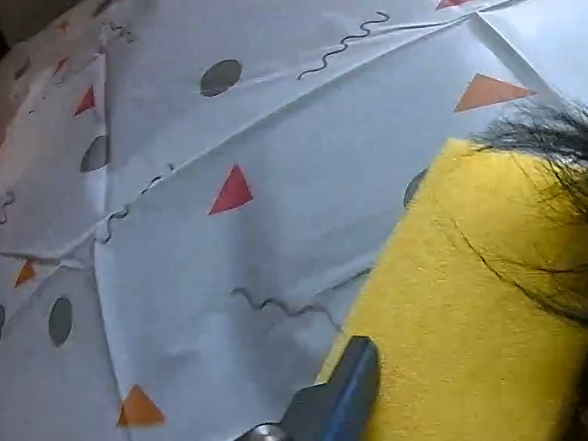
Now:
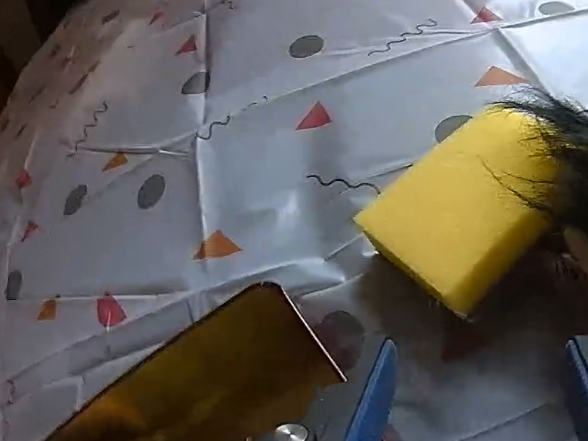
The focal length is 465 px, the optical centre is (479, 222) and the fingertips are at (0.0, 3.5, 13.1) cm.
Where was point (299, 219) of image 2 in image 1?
[231, 367]
